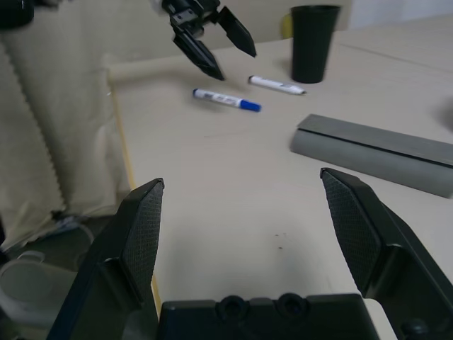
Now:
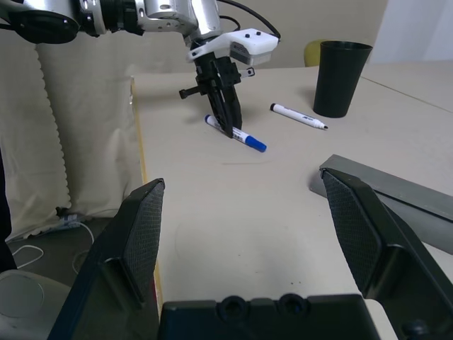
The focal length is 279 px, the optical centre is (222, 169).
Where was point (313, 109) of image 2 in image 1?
[291, 77]
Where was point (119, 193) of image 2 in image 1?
[113, 189]
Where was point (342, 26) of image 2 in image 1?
out of view
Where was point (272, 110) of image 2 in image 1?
[250, 82]
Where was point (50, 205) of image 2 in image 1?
[44, 209]
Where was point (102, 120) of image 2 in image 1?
[85, 119]
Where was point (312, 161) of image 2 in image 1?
[292, 123]
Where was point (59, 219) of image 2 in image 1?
[55, 223]
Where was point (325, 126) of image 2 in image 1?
[303, 91]
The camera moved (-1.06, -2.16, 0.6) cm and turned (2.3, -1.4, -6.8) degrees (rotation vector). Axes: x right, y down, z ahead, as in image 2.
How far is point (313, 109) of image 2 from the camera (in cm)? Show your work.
In image 1: (291, 77)
Lens distortion: small
Corrected for the turn = (291, 77) rotated by (-2.3, 1.4, 6.8) degrees = (307, 98)
Parallax in y = 98 − 109 = -11 px
Pixels from centre = 98 − 169 = -71 px
Depth = (focal length × move down − pixels from centre × move ahead) ÷ parallax = (279 × (-2.16) − (-71) × 0.6) ÷ (-11) = (-602.64 − (-42.6)) ÷ (-11) = -560.04 ÷ (-11) = 50.9 cm
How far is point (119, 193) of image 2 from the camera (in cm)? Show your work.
In image 1: (113, 189)
Lens distortion: small
Corrected for the turn = (113, 189) rotated by (-2.3, 1.4, 6.8) degrees = (118, 187)
Parallax in y = 187 − 193 = -6 px, too small to triangulate
Estimated depth ≈ 131.5 cm
